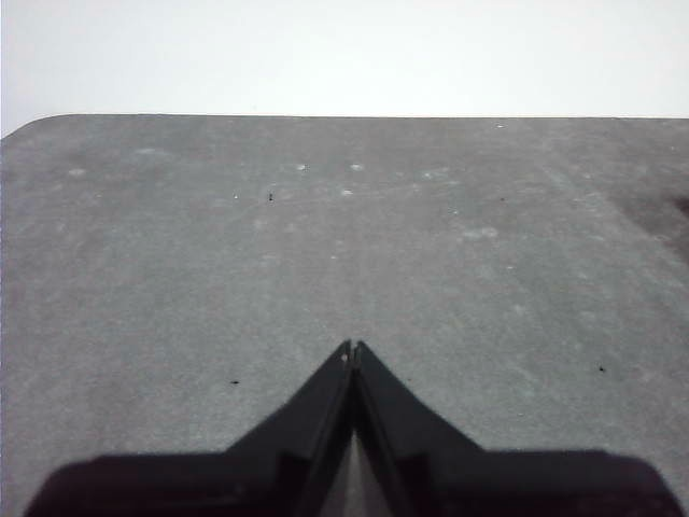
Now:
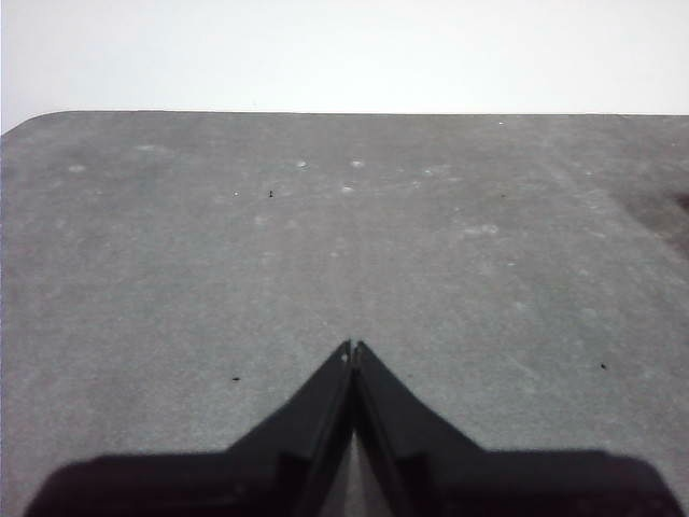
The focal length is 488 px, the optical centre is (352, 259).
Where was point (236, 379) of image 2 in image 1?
[235, 382]
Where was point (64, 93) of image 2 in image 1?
[64, 96]
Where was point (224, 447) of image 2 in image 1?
[223, 450]
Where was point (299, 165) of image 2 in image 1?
[299, 168]
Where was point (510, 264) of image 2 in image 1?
[509, 267]
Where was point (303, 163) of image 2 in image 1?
[302, 166]
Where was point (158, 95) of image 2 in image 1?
[158, 98]
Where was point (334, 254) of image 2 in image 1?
[333, 257]
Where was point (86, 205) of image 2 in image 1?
[86, 208]
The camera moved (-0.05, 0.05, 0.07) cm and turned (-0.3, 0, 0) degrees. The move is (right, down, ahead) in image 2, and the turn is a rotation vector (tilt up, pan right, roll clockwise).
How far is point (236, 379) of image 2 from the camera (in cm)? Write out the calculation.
Match in image 1: (235, 382)
Lens distortion: small
With the camera's turn undone = (235, 382) rotated by (0.3, 0, 0) degrees = (235, 379)
Parallax in x = 235 - 236 = -1 px, too small to triangulate
Depth ≈ 27.8 cm
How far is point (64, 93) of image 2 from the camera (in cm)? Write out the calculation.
Match in image 1: (64, 96)
Lens distortion: small
With the camera's turn undone = (64, 96) rotated by (0.3, 0, 0) degrees = (63, 93)
Parallax in x = 63 - 64 = -1 px, too small to triangulate
Depth ≈ 68.7 cm
